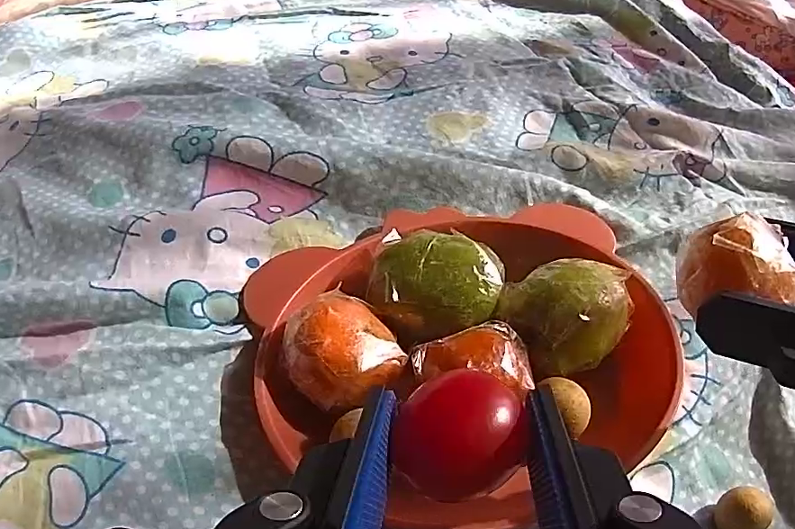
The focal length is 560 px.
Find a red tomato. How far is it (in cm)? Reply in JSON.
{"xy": [458, 435], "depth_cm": 10.7}
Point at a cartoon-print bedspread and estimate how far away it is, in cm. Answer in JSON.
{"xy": [53, 237], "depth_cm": 19.8}
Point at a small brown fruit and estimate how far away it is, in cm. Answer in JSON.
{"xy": [744, 512], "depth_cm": 17.8}
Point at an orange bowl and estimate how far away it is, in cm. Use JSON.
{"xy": [647, 390], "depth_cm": 19.6}
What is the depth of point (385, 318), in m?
0.20
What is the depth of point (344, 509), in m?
0.08
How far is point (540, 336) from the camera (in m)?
0.19
